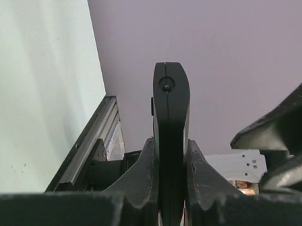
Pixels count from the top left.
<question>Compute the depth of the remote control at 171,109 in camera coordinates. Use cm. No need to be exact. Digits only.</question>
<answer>9</answer>
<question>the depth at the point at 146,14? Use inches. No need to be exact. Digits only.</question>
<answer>26</answer>
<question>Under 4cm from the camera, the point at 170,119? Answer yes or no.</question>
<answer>No</answer>
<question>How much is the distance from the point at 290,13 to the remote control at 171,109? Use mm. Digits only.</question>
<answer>688</answer>
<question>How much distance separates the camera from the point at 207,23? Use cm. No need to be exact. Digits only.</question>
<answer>66</answer>
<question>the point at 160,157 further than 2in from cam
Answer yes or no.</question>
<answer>Yes</answer>
